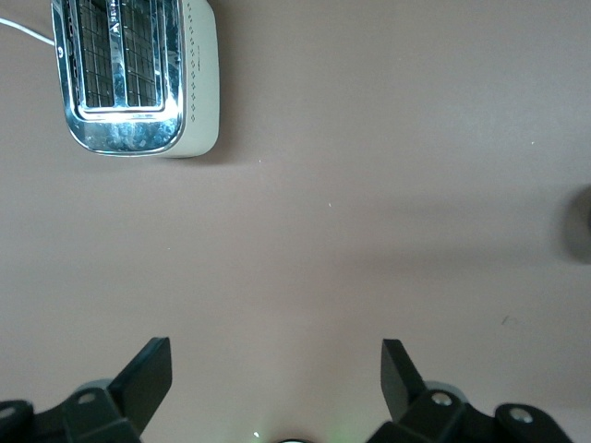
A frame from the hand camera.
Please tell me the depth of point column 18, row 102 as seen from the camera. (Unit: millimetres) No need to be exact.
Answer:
Approximately 610 millimeters.
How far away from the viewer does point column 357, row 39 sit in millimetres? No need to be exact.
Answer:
Approximately 562 millimeters.
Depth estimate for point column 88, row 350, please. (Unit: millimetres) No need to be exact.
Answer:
Approximately 682 millimeters.
